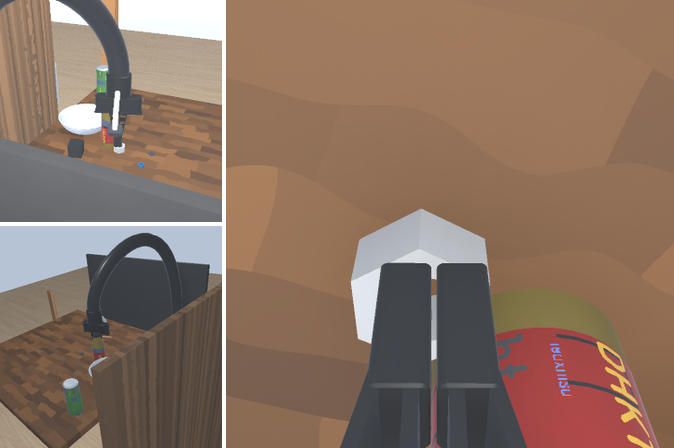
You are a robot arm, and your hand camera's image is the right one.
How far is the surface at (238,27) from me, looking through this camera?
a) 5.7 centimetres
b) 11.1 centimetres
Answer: b)
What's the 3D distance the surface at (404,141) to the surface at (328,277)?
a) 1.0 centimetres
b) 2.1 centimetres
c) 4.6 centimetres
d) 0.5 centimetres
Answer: c)
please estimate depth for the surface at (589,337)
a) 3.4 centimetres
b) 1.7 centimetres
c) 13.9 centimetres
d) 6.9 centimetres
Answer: c)
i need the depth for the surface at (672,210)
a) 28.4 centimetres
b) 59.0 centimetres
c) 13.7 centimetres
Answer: c)
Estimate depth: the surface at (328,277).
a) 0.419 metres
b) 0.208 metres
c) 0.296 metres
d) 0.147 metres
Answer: d)
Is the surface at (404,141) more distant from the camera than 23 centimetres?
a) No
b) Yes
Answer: a)
